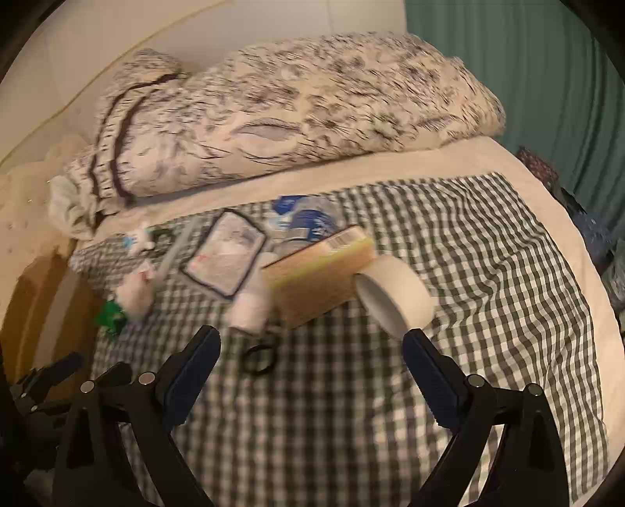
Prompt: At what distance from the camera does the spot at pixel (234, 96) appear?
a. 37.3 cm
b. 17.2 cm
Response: a

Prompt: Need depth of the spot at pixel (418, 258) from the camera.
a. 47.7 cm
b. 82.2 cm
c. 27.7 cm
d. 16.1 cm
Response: c

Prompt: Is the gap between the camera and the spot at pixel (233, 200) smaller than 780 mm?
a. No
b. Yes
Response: b

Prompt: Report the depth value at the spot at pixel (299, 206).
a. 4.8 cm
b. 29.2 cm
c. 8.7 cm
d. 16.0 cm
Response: b

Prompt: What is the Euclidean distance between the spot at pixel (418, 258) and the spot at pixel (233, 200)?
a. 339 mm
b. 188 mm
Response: a

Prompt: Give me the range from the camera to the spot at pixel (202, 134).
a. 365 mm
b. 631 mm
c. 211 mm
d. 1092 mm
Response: a

